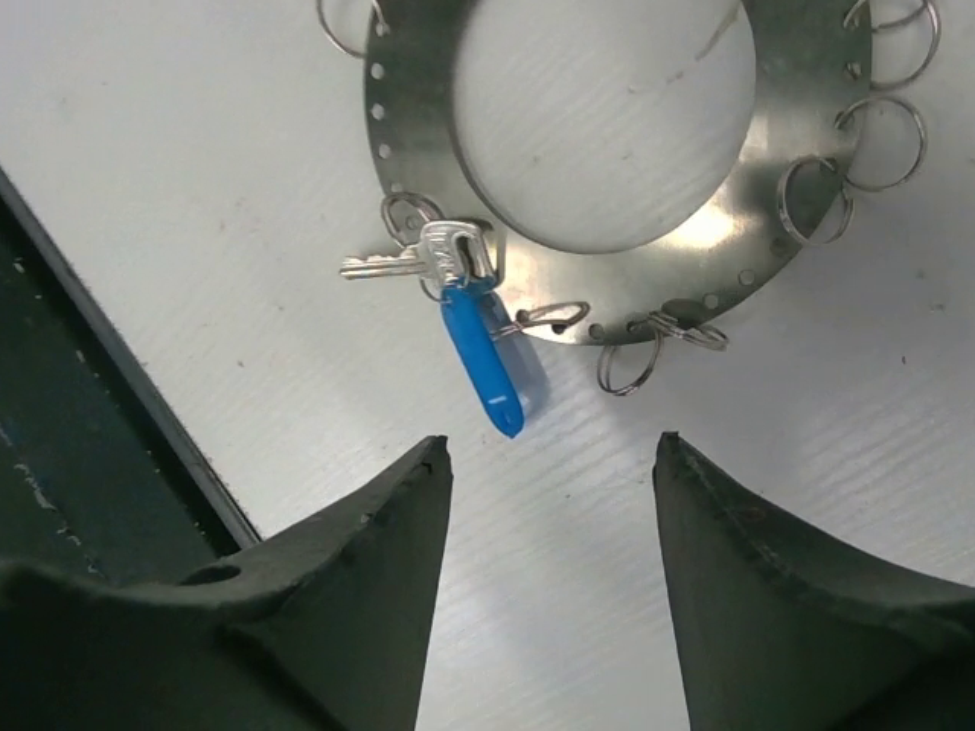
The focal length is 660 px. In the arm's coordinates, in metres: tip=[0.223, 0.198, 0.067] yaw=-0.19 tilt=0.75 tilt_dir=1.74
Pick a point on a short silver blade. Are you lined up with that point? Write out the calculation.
Short silver blade: pixel (384, 268)
Where the gripper would land if lowered vertically: (608, 398)
Offset right in the picture ≈ -0.075 m
Offset up in the picture ≈ 0.039 m
Picture right, in the arm's axes = (cos(yaw), sin(yaw)) = (cos(-0.19), sin(-0.19)) = (0.982, -0.189)
Picture up, in the arm's axes = (-sin(yaw), cos(yaw)) = (0.189, 0.982)
Move = offset right * picture right + offset up * picture up = -0.075 * (0.982, -0.189) + 0.039 * (0.189, 0.982) = (-0.066, 0.052) m
Target = tip + move = (0.223, 0.198) + (-0.066, 0.052) = (0.157, 0.250) m
Distance to move = sqrt((-0.066)^2 + 0.052^2) = 0.084 m
Lined up (within 0.02 m)? 0.084 >= 0.02, so no
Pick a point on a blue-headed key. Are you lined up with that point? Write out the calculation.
Blue-headed key: pixel (482, 360)
Where the gripper would land if lowered vertically: (608, 398)
Offset right in the picture ≈ -0.037 m
Offset up in the picture ≈ 0.011 m
Picture right, in the arm's axes = (cos(yaw), sin(yaw)) = (cos(-0.19), sin(-0.19)) = (0.982, -0.189)
Picture up, in the arm's axes = (-sin(yaw), cos(yaw)) = (0.189, 0.982)
Move = offset right * picture right + offset up * picture up = -0.037 * (0.982, -0.189) + 0.011 * (0.189, 0.982) = (-0.034, 0.018) m
Target = tip + move = (0.223, 0.198) + (-0.034, 0.018) = (0.189, 0.216) m
Distance to move = sqrt((-0.034)^2 + 0.018^2) = 0.038 m
Lined up (within 0.02 m)? 0.038 >= 0.02, so no
